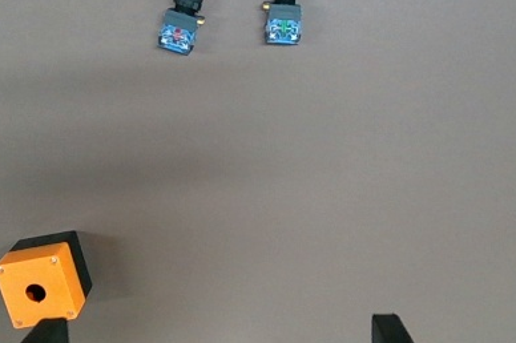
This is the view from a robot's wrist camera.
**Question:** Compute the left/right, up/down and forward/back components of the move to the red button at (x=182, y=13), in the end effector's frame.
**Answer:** left 2.2 inches, then up 5.6 inches, then forward 14.4 inches

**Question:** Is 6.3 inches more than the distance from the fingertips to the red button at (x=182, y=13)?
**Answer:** no

